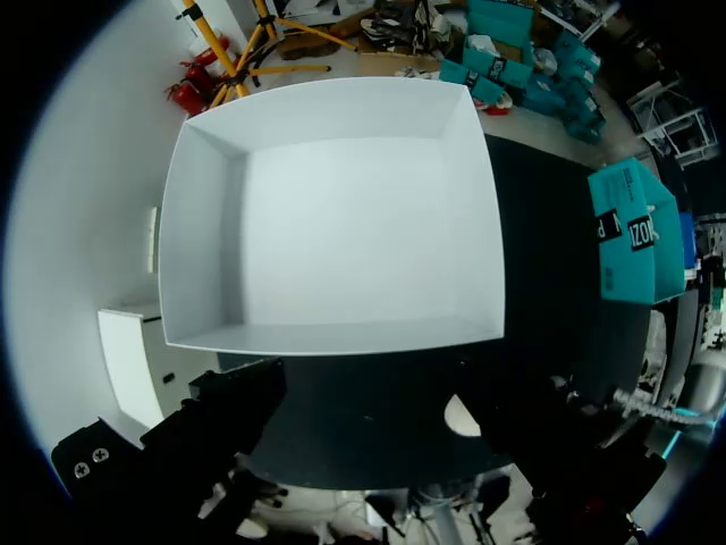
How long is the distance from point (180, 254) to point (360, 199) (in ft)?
0.882

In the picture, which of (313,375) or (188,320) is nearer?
(188,320)

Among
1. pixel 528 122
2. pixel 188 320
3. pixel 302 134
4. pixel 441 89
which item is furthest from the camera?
pixel 528 122

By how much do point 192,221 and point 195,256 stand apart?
4.9cm

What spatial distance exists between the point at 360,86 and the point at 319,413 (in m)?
0.474

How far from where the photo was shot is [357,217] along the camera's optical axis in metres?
0.343

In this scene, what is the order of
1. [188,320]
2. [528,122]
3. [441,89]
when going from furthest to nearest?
[528,122]
[188,320]
[441,89]

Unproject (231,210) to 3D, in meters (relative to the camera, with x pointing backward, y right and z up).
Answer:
(-0.342, -0.229, 0.115)

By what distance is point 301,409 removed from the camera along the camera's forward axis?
348 millimetres

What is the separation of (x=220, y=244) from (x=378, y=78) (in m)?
0.339

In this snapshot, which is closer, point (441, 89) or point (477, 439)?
point (441, 89)

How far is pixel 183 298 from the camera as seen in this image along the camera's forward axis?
24.5cm

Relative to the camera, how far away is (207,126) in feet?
0.757

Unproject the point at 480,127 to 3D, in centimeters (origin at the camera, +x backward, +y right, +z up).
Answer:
(-20.3, 12.1, 16.5)

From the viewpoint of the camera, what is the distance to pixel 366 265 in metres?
0.344

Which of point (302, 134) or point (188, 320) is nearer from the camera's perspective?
point (188, 320)

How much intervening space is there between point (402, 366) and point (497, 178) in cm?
34.9

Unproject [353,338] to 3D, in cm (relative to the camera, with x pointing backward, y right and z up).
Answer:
(-25.4, -1.7, -6.4)

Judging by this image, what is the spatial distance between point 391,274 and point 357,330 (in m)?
0.100

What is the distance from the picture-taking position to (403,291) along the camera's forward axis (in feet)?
1.132

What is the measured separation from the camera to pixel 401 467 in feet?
1.144

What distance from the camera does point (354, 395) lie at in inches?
13.66

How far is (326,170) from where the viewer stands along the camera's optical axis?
1.121 feet
